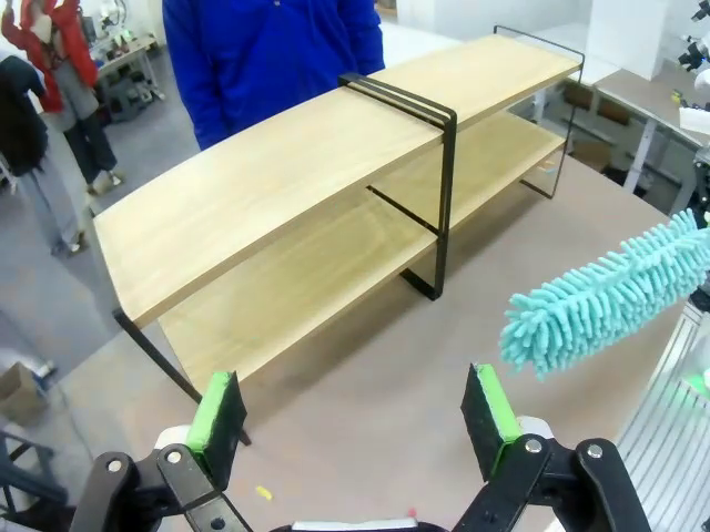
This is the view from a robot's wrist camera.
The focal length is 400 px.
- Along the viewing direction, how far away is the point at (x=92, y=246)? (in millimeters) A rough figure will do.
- Estimated at 2167mm.
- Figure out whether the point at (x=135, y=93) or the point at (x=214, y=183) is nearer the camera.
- Pretty sure it's the point at (x=214, y=183).
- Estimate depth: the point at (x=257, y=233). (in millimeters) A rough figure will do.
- About 370mm from the camera.
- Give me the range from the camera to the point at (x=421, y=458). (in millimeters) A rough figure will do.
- Roughly 536mm.
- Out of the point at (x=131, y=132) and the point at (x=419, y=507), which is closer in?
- The point at (x=419, y=507) is nearer the lens.
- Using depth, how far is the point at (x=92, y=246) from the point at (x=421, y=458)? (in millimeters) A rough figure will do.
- About 2430mm apart.
